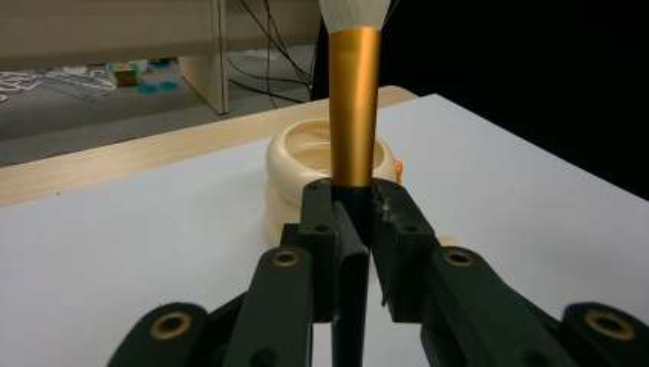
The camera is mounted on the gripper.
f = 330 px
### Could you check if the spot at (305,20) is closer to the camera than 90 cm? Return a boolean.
False

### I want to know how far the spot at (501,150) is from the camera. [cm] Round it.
50

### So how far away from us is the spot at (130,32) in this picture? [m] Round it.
1.34

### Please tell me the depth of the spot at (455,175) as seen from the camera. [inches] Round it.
17

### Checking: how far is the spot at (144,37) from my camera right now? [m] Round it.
1.38

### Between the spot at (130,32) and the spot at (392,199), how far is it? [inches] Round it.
64

